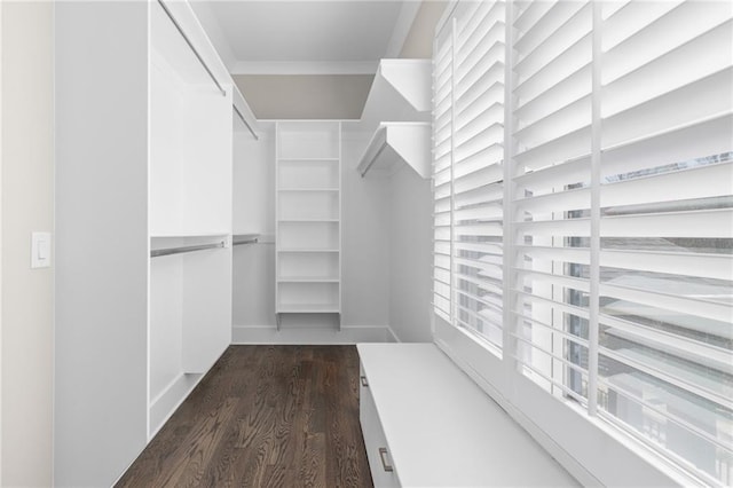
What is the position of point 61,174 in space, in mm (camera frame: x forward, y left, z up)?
(1655, 1064, 242)

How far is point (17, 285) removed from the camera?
4.93ft

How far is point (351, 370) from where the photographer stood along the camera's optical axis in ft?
11.8

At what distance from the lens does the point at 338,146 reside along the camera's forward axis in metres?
4.46

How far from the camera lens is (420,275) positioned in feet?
10.2

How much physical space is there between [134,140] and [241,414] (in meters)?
1.73

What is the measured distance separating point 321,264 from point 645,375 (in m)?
3.77

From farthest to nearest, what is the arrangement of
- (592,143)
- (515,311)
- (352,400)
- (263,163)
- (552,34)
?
1. (263,163)
2. (352,400)
3. (515,311)
4. (552,34)
5. (592,143)

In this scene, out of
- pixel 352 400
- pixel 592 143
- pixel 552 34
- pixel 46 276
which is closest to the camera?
pixel 592 143

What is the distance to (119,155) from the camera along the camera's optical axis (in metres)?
1.65

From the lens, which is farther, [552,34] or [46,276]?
[46,276]

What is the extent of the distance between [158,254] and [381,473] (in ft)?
3.86

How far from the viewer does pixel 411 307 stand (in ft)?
11.2

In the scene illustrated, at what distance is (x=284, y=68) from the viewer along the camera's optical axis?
15.2ft

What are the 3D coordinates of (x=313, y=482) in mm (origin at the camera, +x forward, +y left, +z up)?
(1968, 221, -990)

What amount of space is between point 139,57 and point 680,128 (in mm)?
1627

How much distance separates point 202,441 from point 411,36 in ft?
9.58

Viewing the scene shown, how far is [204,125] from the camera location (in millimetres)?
3051

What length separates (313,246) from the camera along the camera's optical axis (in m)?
4.53

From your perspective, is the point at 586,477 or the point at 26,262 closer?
the point at 586,477

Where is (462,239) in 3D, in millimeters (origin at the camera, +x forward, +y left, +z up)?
(2014, -406, 17)

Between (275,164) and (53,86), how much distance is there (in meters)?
2.74

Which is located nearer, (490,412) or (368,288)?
(490,412)
